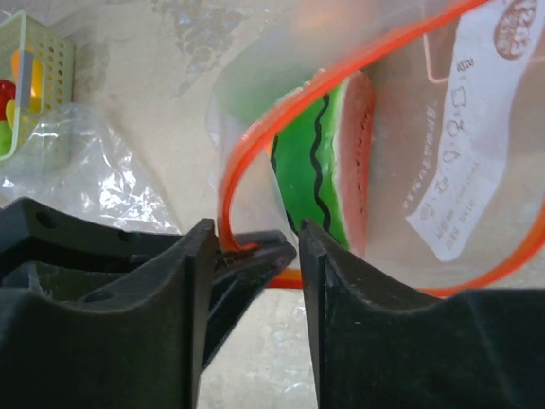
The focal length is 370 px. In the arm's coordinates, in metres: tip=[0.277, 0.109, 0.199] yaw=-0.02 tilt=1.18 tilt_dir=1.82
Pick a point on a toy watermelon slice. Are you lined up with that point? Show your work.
Toy watermelon slice: pixel (320, 155)
Going straight down, the gripper lands at: (381, 245)
Gap right in the picture ≈ -0.010 m
Gap up in the picture ≈ 0.054 m
Picture right, in the arm's axes = (cos(yaw), sin(yaw)) = (cos(-0.02), sin(-0.02)) = (1.000, -0.020)
Picture up, in the arm's axes = (-sin(yaw), cos(yaw)) = (0.020, 1.000)
Move = gap right * picture right + gap up * picture up = -0.010 * (1.000, -0.020) + 0.054 * (0.020, 1.000) = (-0.009, 0.054) m
Goal = tip + move = (0.277, 0.109) + (-0.009, 0.054) = (0.268, 0.163) m
Length of the move = sqrt((-0.009)^2 + 0.054^2) = 0.055 m
Lined up (within 0.02 m)? 0.055 >= 0.02, so no
